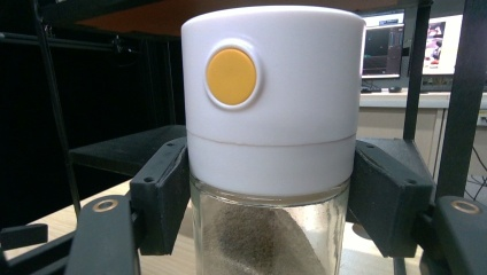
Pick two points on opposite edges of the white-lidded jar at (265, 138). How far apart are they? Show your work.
Physical span: about 5.4 cm
Edge pixels: (189, 142), (354, 134)
Span in the image = sqrt((354 - 189)^2 + (142 - 134)^2) = 165 px
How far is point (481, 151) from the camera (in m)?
1.208
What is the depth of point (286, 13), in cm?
6.0
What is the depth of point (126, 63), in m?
1.337
